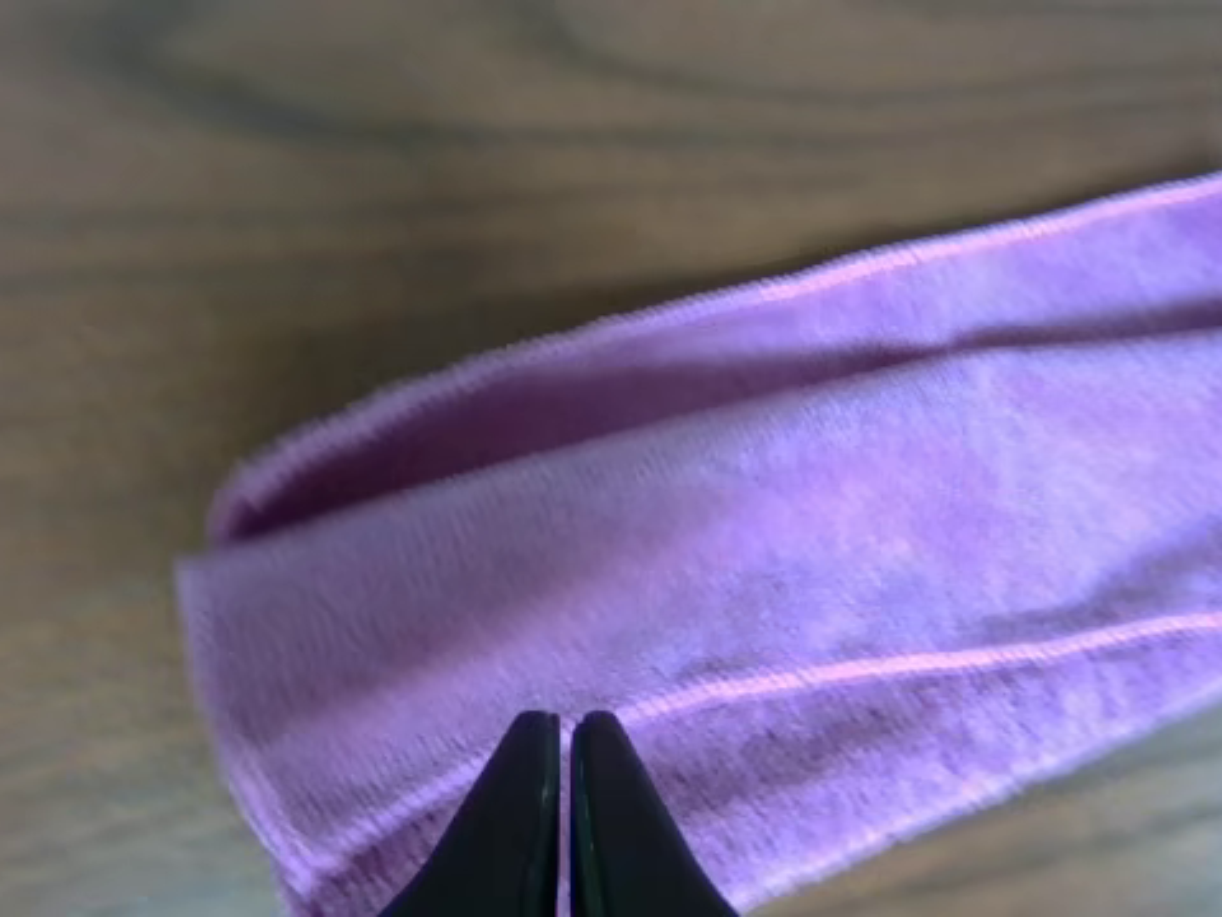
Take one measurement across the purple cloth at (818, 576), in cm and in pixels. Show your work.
Real size ~ 12.2 cm
Edges: (743, 285), (888, 845)
Size in pixels = sqrt((888 - 743)**2 + (845 - 285)**2) = 578 px
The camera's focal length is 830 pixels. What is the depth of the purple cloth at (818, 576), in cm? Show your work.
Depth = focal length * real size / size in pixels = 830 * 12.2 / 578 = 17.5 cm
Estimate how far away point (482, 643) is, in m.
0.15
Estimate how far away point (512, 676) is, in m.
0.15
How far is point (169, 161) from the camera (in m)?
0.17
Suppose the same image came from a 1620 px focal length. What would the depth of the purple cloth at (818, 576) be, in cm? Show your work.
Depth = focal length * real size / size in pixels = 1620 * 12.2 / 578 = 34.2 cm
